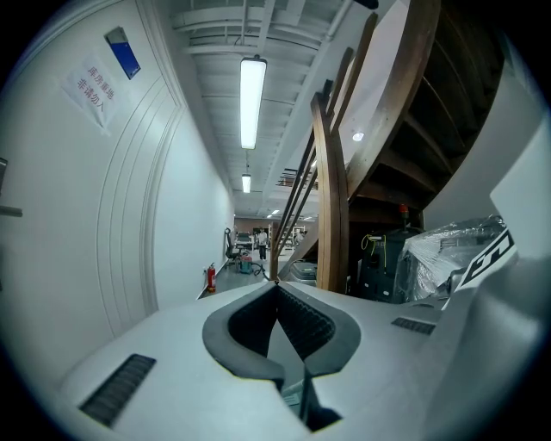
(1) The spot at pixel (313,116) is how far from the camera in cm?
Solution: Roughly 117.0 centimeters from the viewpoint.
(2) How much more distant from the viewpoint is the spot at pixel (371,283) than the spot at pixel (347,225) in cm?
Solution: My estimate is 16.5 centimeters.
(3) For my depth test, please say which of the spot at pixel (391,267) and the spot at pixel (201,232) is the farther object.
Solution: The spot at pixel (201,232), by depth.
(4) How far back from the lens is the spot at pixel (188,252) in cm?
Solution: It's roughly 160.4 centimeters from the lens.
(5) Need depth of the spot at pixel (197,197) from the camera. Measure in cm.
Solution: The depth is 183.2 centimeters.
